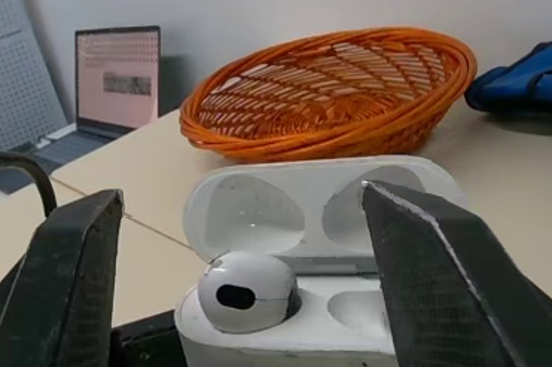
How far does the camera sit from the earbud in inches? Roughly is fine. 4
